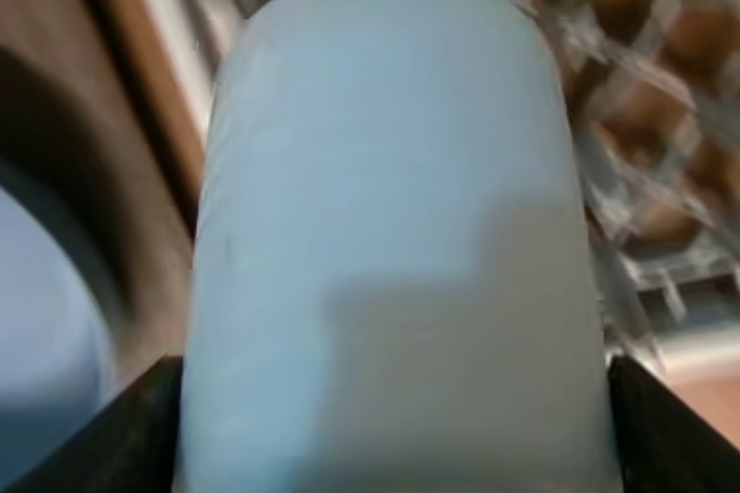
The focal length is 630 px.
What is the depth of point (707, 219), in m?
0.263
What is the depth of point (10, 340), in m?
0.338
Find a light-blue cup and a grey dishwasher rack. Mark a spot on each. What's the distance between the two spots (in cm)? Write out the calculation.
Light-blue cup: at (388, 223), depth ≈ 8.0 cm
Grey dishwasher rack: at (729, 88), depth ≈ 24.0 cm
Difference across the image ≈ 13.1 cm
Depth difference = 24.0 - 8.0 = 16.0 cm
Total distance = √(difference across the image² + depth difference²) = √(13.1² + 16.0²) = 20.7 cm
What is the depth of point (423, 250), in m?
0.079
